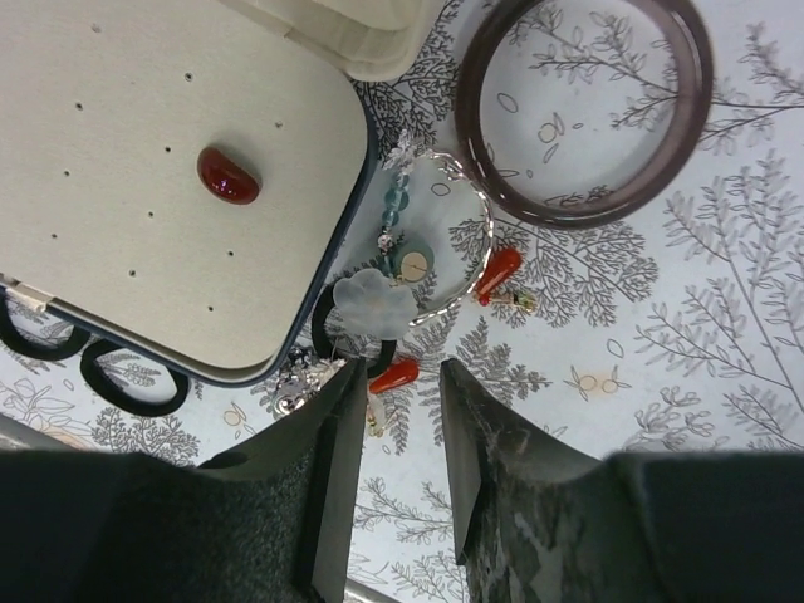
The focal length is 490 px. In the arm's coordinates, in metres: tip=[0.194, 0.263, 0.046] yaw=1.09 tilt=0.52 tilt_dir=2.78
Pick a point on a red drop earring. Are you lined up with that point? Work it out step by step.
Red drop earring: pixel (395, 372)
Spot straight below the gripper: (411, 325)
Gap right in the image ~ -0.006 m
Gap up in the image ~ -0.021 m
Image right, in the arm's axes = (cos(yaw), sin(yaw)) = (cos(1.09), sin(1.09)) = (0.462, 0.887)
Image up, in the arm's axes = (-sin(yaw), cos(yaw)) = (-0.887, 0.462)
Move = gap right * image right + gap up * image up = -0.006 * (0.462, 0.887) + (-0.021) * (-0.887, 0.462) = (0.016, -0.015) m
Target = tip + move = (0.194, 0.263) + (0.016, -0.015) = (0.210, 0.248) m
Distance to move = sqrt(0.016**2 + (-0.015)**2) = 0.022 m
Lined up (within 0.02 m)? 0.022 >= 0.02, so no
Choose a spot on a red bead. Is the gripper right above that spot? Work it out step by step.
Red bead: pixel (229, 176)
Spot straight below the gripper: (411, 325)
Gap right in the image ~ -0.047 m
Gap up in the image ~ 0.057 m
Image right, in the arm's axes = (cos(yaw), sin(yaw)) = (cos(1.09), sin(1.09)) = (0.462, 0.887)
Image up, in the arm's axes = (-sin(yaw), cos(yaw)) = (-0.887, 0.462)
Move = gap right * image right + gap up * image up = -0.047 * (0.462, 0.887) + 0.057 * (-0.887, 0.462) = (-0.072, -0.015) m
Target = tip + move = (0.194, 0.263) + (-0.072, -0.015) = (0.122, 0.248) m
Distance to move = sqrt((-0.072)**2 + (-0.015)**2) = 0.074 m
Lined up (within 0.02 m)? 0.074 >= 0.02, so no
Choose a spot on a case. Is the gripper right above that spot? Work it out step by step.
Case: pixel (126, 228)
Spot straight below the gripper: (411, 325)
Gap right in the image ~ -0.083 m
Gap up in the image ~ 0.041 m
Image right, in the arm's axes = (cos(yaw), sin(yaw)) = (cos(1.09), sin(1.09)) = (0.462, 0.887)
Image up, in the arm's axes = (-sin(yaw), cos(yaw)) = (-0.887, 0.462)
Move = gap right * image right + gap up * image up = -0.083 * (0.462, 0.887) + 0.041 * (-0.887, 0.462) = (-0.075, -0.055) m
Target = tip + move = (0.194, 0.263) + (-0.075, -0.055) = (0.119, 0.208) m
Distance to move = sqrt((-0.075)**2 + (-0.055)**2) = 0.093 m
Lined up (within 0.02 m)? 0.093 >= 0.02, so no
